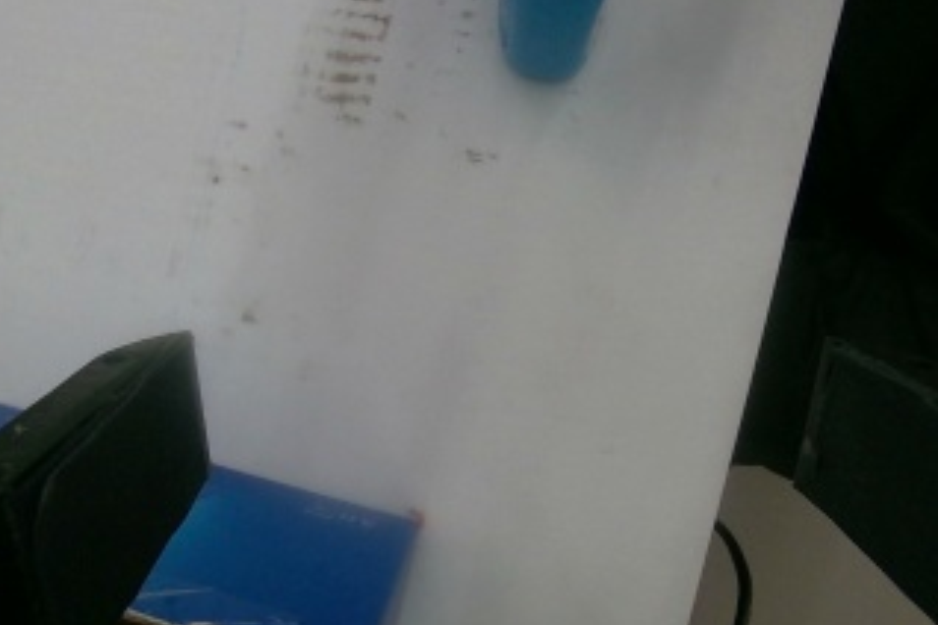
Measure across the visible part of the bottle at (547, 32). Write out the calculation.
True span ≈ 4.2 cm
Edge pixels: (502, 32), (591, 32)
Span in the image = 591 − 502 = 89 px
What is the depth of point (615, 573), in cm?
32.0
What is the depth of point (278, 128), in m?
0.34
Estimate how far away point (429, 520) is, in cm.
32.7
